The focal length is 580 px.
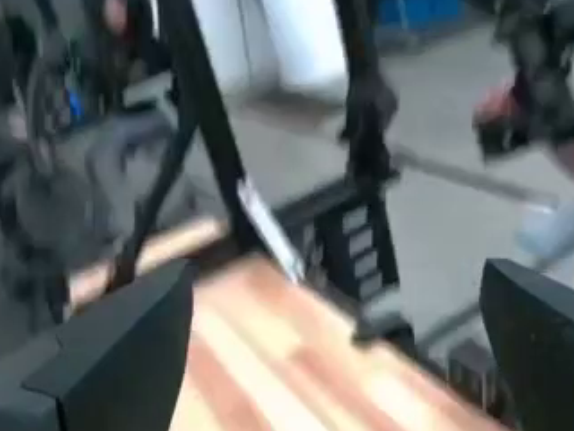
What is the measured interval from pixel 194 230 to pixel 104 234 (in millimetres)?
527

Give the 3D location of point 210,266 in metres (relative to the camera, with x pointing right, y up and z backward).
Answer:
(-0.110, -0.073, -0.844)

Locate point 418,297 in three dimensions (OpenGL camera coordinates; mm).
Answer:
(484, -299, -2158)

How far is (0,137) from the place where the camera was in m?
0.483

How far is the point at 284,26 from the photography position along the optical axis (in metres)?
4.809

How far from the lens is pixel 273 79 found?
5.143 m

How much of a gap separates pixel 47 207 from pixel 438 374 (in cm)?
38.0

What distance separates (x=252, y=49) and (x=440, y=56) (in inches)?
66.63

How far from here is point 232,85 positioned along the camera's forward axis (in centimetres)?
513.1

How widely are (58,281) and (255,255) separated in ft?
1.376

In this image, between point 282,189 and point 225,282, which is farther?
point 282,189

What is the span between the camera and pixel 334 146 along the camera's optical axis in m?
3.680

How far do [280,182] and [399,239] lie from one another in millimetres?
984

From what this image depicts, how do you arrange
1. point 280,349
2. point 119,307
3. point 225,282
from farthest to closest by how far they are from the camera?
point 225,282
point 280,349
point 119,307

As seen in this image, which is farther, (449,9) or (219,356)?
(449,9)

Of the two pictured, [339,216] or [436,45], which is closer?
[339,216]

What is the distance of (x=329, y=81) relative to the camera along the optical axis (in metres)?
5.047

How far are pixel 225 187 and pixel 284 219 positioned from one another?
0.415ft

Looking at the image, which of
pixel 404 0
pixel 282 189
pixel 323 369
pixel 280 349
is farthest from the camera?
pixel 404 0

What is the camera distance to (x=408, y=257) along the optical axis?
2420mm

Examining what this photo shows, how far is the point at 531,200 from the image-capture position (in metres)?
2.575

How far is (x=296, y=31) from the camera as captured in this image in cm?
482.7

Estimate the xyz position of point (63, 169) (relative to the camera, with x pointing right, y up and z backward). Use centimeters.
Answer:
(-17.1, 3.5, -44.3)
